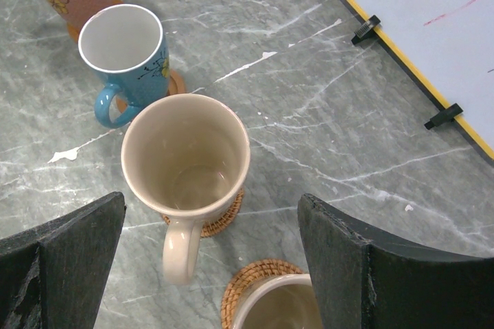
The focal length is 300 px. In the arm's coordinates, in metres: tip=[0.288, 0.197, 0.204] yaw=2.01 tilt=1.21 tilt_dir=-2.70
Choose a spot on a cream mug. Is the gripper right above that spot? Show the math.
Cream mug: at (185, 145)
Spot straight below the gripper: (214, 219)
Error right in the picture ≈ -0.031 m
Error up in the picture ≈ 0.078 m
Picture right, in the arm's axes = (cos(yaw), sin(yaw)) = (cos(2.01), sin(2.01)) = (-0.425, 0.905)
Picture up, in the arm's axes = (-sin(yaw), cos(yaw)) = (-0.905, -0.425)
Move = error right × picture right + error up × picture up = -0.031 × (-0.425, 0.905) + 0.078 × (-0.905, -0.425) = (-0.057, -0.061) m
New position = tip + move = (0.288, 0.197) + (-0.057, -0.061) = (0.231, 0.136) m
Length of the move = √((-0.057)² + (-0.061)²) = 0.083 m
Lined up (within 0.02 m)? 0.083 ≥ 0.02, so no
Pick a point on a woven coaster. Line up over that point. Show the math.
Woven coaster: at (268, 267)
Spot straight below the gripper: (214, 219)
Error right in the picture ≈ 0.054 m
Error up in the picture ≈ -0.030 m
Picture right, in the arm's axes = (cos(yaw), sin(yaw)) = (cos(2.01), sin(2.01)) = (-0.425, 0.905)
Picture up, in the arm's axes = (-sin(yaw), cos(yaw)) = (-0.905, -0.425)
Move = error right × picture right + error up × picture up = 0.054 × (-0.425, 0.905) + (-0.030) × (-0.905, -0.425) = (0.004, 0.062) m
New position = tip + move = (0.288, 0.197) + (0.004, 0.062) = (0.292, 0.259) m
Length of the move = √(0.004² + 0.062²) = 0.062 m
Already lined up (within 0.02 m)? 0.062 ≥ 0.02, so no
